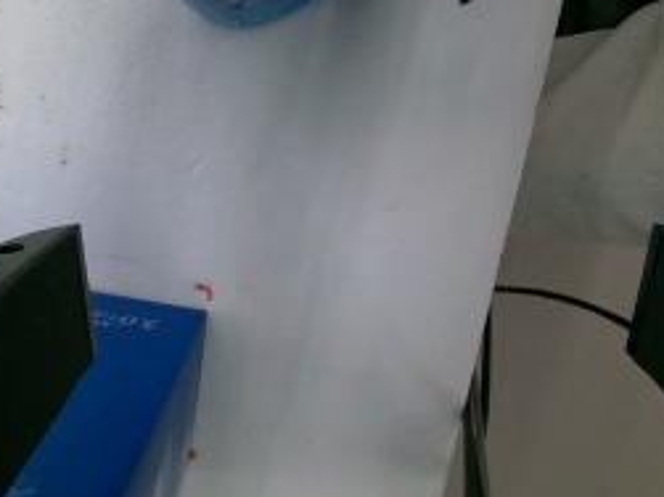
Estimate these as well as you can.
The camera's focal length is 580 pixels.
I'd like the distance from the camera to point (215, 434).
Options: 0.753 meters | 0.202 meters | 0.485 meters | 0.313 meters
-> 0.313 meters
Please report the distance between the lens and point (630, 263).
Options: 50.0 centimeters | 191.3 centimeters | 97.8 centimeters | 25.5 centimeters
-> 97.8 centimeters
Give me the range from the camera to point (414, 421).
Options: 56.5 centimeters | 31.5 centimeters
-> 31.5 centimeters
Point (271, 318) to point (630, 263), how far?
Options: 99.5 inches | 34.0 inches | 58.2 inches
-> 34.0 inches
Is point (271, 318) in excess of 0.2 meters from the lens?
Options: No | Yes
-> Yes
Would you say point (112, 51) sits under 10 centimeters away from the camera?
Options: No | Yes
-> No
